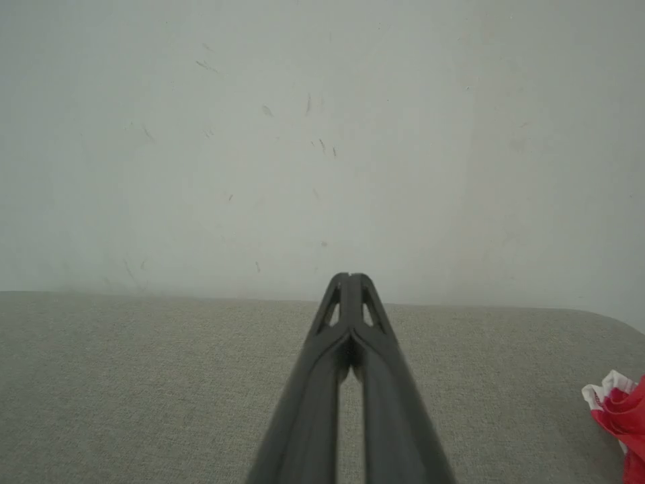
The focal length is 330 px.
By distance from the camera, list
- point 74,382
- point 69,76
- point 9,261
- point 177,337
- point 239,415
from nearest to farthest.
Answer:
point 239,415 → point 74,382 → point 177,337 → point 69,76 → point 9,261

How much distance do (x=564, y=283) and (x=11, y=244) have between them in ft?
3.440

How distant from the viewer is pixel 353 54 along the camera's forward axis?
44.5 cm

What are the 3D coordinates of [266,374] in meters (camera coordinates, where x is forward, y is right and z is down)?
(0.333, -0.055, 0.131)

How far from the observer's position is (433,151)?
476 millimetres

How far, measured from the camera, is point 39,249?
0.692 metres

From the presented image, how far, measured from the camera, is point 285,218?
566mm

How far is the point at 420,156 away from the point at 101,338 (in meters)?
0.480

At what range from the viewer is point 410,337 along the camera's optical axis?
1.246ft

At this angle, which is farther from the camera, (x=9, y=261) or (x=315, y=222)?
(x=9, y=261)

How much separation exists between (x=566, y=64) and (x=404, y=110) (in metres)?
0.220

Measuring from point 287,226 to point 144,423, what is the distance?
13.68 inches

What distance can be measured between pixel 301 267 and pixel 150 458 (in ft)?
1.232

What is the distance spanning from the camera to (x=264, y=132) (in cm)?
51.1

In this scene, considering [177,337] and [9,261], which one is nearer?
[177,337]

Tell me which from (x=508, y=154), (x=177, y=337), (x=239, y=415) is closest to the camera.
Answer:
(x=239, y=415)

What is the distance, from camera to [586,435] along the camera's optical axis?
0.243 metres

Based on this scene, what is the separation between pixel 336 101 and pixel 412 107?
4.28 inches

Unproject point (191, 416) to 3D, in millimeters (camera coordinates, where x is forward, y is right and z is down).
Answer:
(293, -113, 150)

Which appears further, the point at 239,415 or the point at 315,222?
the point at 315,222

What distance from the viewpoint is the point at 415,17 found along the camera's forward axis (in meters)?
0.414

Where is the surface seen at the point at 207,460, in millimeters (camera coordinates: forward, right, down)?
(256, -87, 165)

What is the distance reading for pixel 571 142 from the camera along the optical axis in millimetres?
434
